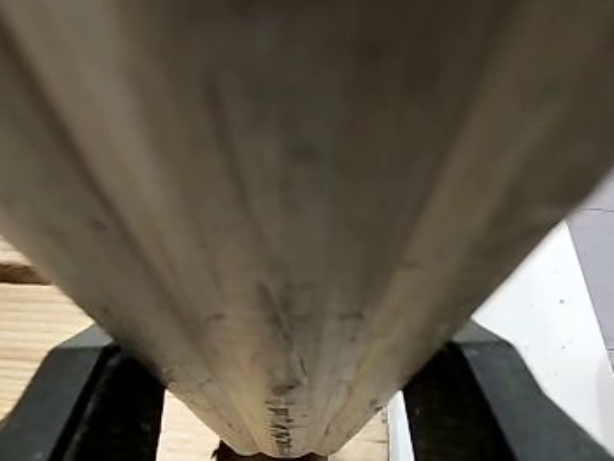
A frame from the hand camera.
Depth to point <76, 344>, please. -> 72 millimeters.
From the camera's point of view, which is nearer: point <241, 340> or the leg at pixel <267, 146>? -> The leg at pixel <267, 146>.
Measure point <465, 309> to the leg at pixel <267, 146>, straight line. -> 35 millimeters.
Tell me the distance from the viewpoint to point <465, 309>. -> 62 millimeters.
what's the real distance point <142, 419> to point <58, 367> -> 15 millimeters.
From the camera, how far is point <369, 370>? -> 72 millimeters.
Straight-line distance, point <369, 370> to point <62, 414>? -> 40 millimeters.
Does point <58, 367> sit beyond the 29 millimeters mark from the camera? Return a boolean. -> True
